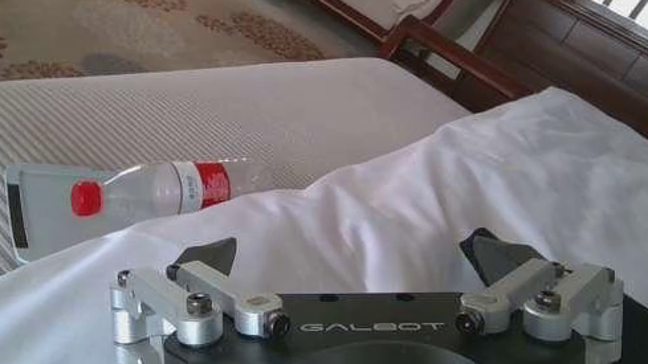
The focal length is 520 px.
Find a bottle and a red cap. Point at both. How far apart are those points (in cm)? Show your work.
Bottle: at (147, 191), depth ≈ 49.1 cm
Red cap: at (85, 197), depth ≈ 46.1 cm
Difference in the image plane ≈ 4.5 cm
Depth difference = 49.1 - 46.1 = 3.0 cm
Straight-line distance = sqrt(difference in the image plane^2 + depth difference^2) = sqrt(4.5^2 + 3.0^2) = 5.4 cm
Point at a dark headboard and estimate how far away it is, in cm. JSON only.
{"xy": [542, 39], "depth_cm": 281.3}
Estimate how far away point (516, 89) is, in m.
1.548
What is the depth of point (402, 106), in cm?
127.8
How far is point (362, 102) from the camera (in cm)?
117.2
